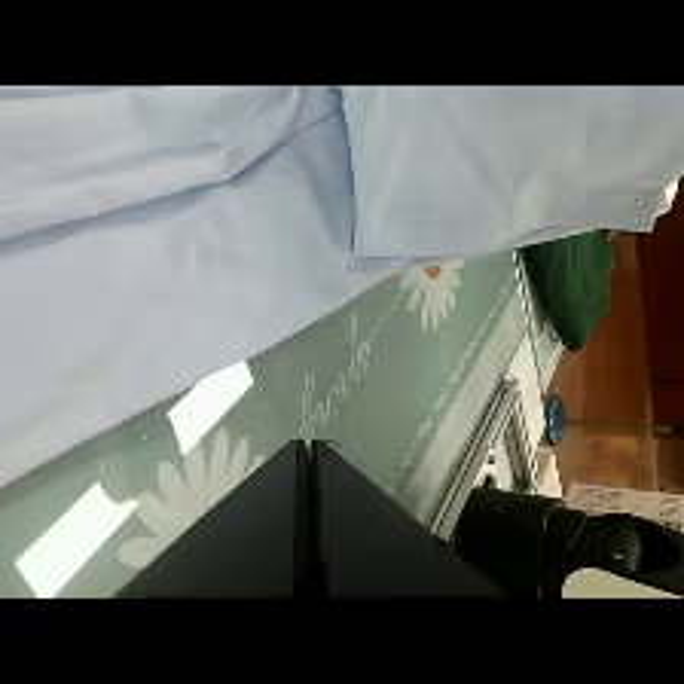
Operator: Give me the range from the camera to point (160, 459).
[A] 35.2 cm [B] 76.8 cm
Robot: [A] 35.2 cm
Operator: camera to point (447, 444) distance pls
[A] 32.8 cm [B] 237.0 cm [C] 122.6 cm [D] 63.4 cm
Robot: [D] 63.4 cm
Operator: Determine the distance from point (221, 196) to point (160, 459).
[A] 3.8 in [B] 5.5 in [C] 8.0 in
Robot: [B] 5.5 in
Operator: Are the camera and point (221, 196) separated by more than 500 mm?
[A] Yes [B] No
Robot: [B] No
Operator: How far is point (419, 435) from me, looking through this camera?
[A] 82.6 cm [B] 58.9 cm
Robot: [B] 58.9 cm
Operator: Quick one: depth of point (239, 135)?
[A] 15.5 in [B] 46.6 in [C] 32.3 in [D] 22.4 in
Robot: [A] 15.5 in
